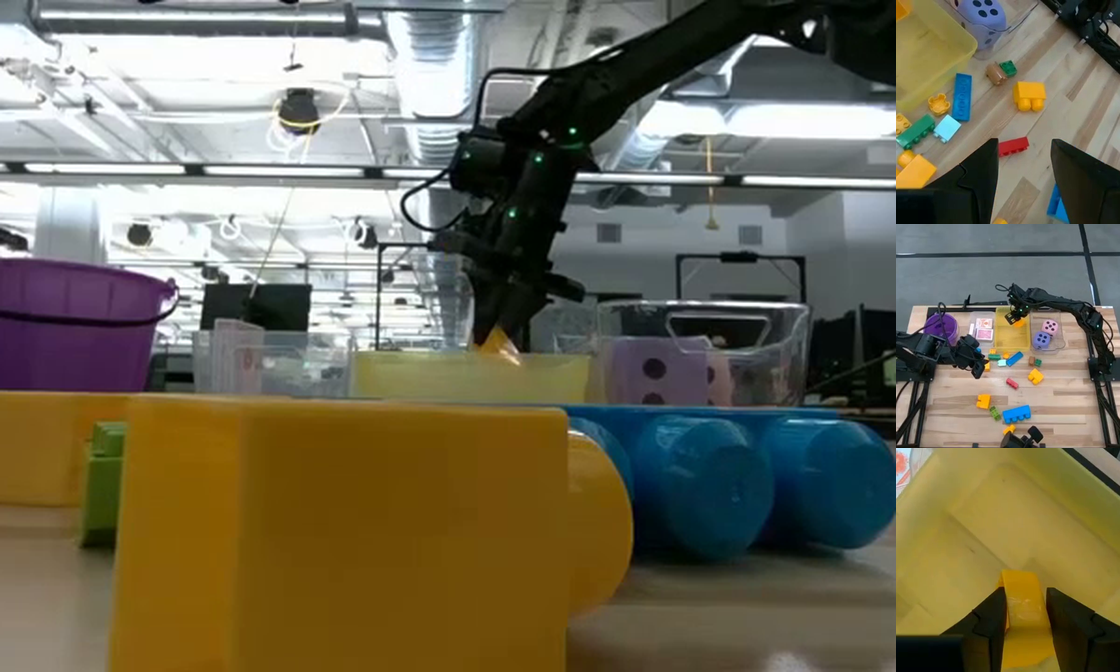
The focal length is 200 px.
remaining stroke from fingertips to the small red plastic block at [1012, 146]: 9.2 inches
